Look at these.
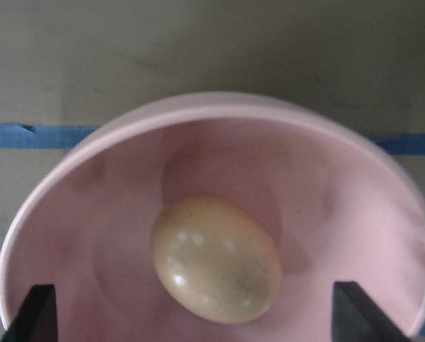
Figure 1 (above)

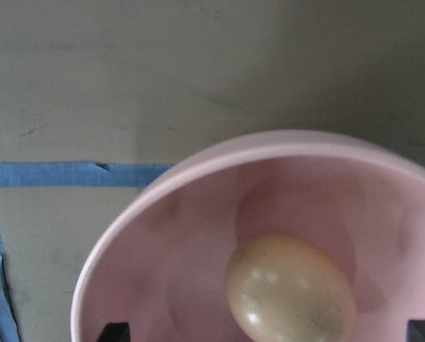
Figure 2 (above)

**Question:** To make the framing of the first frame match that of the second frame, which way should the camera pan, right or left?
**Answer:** left

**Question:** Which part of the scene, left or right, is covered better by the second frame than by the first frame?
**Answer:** left

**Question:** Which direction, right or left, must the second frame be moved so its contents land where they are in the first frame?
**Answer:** left

